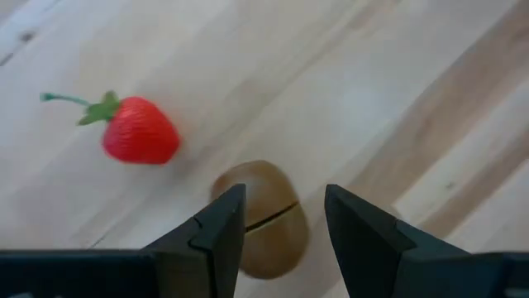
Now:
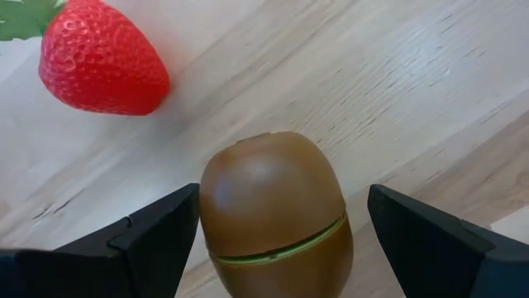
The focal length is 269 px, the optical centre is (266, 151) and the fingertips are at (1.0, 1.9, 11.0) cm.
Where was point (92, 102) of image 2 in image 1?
[137, 156]
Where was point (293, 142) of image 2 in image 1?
[262, 164]
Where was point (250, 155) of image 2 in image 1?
[238, 174]
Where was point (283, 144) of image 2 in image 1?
[257, 166]
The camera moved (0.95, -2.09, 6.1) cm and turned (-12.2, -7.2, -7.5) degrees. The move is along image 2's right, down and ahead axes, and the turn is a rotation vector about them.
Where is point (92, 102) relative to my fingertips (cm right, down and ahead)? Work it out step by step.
Same point in image 1: (137, 156)
Lens distortion: small
With the camera's turn undone = (137, 156) rotated by (12.2, 7.2, 7.5) degrees = (178, 85)
Shift in x = 178 - 92 = 86 px
Pixels from centre = 178 - 266 = -88 px
Depth = (focal length * move right - pixels from centre * move ahead) / shift = (269 * 0.95 - (-88) * 6.1) / 86 = (255.55 - (-536.8)) / 86 = 792.35 / 86 = 9.2 cm
Right of the camera = (x - centre x) * depth / focal length = (92 - 266) * 9.2 / 269 = -6.0 cm
Down from the camera = (y - centre y) * depth / focal length = (102 - 151) * 9.2 / 269 = -1.7 cm
Offset = (right, down, depth) - fingertips = (-6.0, -1.7, 9.2) - (1.0, 1.9, 11.0) = (-7.0, -3.6, -1.8) cm
Between the fingers? no
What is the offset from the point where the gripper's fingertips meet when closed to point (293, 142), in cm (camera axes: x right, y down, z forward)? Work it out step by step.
Same point in image 1: (262, 164)
Lens distortion: small
With the camera's turn undone = (262, 164) rotated by (12.2, 7.2, 7.5) degrees = (298, 108)
Shift in y = 108 - 142 = -34 px
Pixels from centre = 108 - 151 = -43 px
Depth = (focal length * move down - pixels from centre * move ahead) / shift = (269 * (-2.09) - (-43) * 6.1) / (-34) = (-562.21 - (-262.3)) / (-34) = -299.91 / (-34) = 8.8 cm
Right of the camera = (x - centre x) * depth / focal length = (293 - 266) * 8.8 / 269 = 0.9 cm
Down from the camera = (y - centre y) * depth / focal length = (142 - 151) * 8.8 / 269 = -0.3 cm
Offset = (right, down, depth) - fingertips = (0.9, -0.3, 8.8) - (1.0, 1.9, 11.0) = (-0.1, -2.2, -2.2) cm
Between the fingers? no
